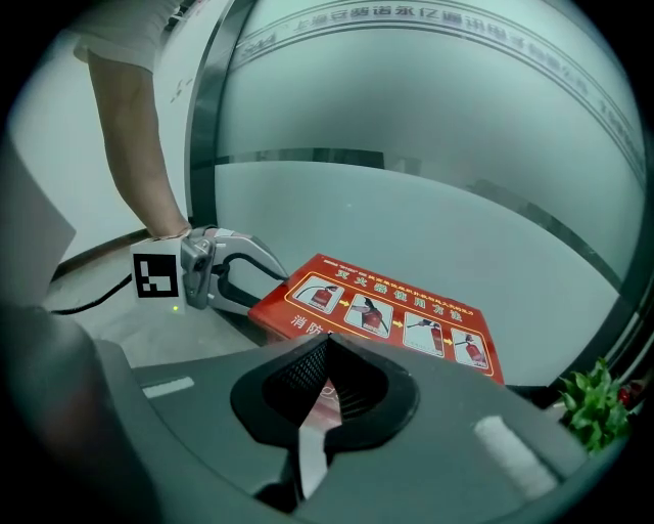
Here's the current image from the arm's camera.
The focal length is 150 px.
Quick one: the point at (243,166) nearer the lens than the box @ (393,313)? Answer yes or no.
No

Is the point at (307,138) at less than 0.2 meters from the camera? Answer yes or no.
No

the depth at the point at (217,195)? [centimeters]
53.4

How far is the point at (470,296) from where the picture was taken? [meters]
0.316

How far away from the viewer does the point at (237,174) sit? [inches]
17.9

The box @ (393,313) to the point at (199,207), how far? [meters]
0.837

